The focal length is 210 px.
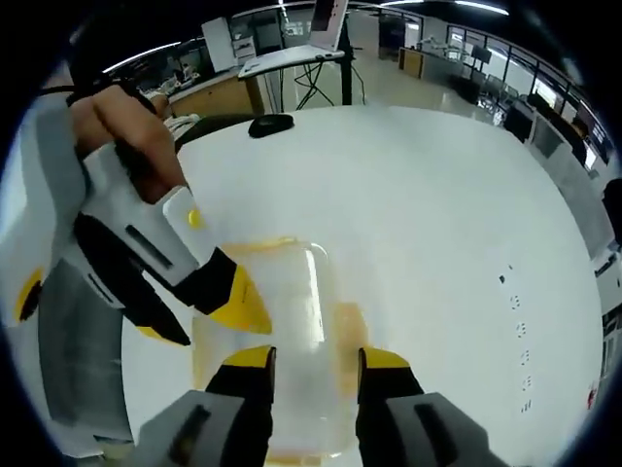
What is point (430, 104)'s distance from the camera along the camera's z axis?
207.7 cm

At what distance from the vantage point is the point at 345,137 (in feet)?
1.163

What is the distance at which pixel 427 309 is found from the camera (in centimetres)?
19.4

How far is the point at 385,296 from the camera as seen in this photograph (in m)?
0.207

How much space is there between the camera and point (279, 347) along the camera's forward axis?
191mm

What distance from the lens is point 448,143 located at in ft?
1.115

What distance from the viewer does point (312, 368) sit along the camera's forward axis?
17.9cm

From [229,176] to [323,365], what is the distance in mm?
330

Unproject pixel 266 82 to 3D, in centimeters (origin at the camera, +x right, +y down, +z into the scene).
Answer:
(-42.9, -156.0, 141.0)

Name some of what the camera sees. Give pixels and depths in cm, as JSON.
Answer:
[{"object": "container", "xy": [277, 331], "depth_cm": 20.0}]

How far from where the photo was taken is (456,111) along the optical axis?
2034 millimetres

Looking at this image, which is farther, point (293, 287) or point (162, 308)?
point (293, 287)

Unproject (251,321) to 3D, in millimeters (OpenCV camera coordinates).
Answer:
(-34, 40, 104)

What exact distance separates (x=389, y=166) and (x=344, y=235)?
0.160 meters

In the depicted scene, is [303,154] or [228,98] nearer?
[303,154]

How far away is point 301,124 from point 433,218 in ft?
1.123

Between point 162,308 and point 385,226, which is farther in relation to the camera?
point 385,226

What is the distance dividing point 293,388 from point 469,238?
0.293 meters
